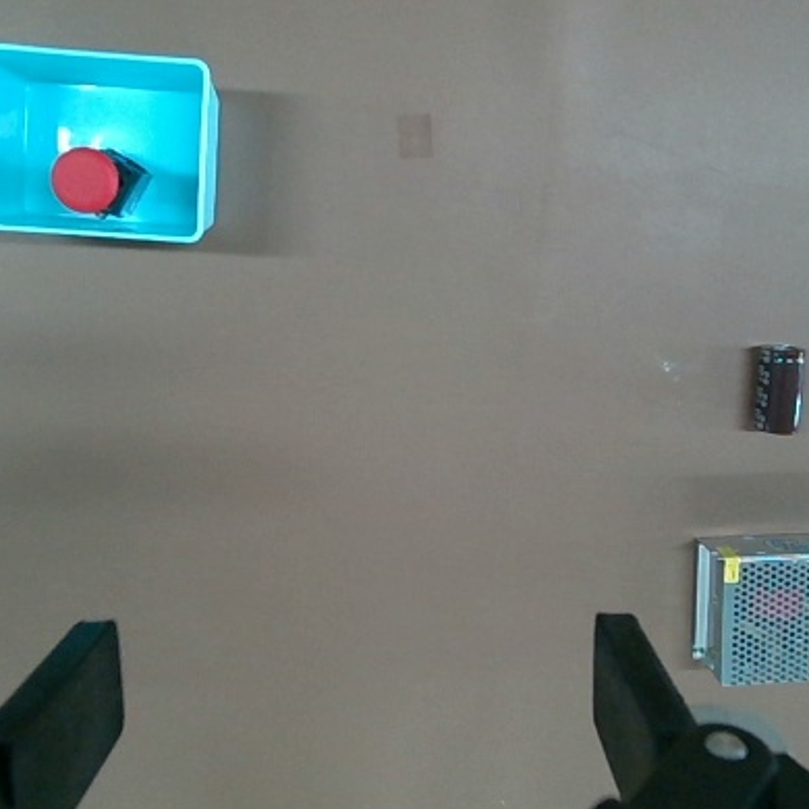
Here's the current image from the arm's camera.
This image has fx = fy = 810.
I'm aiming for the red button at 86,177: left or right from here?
left
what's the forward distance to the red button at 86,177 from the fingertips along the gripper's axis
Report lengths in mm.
approximately 321 mm
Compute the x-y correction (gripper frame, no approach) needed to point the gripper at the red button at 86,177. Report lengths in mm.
left: 183 mm, up: 126 mm
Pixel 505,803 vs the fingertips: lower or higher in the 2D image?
lower
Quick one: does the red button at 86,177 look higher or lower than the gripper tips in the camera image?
higher
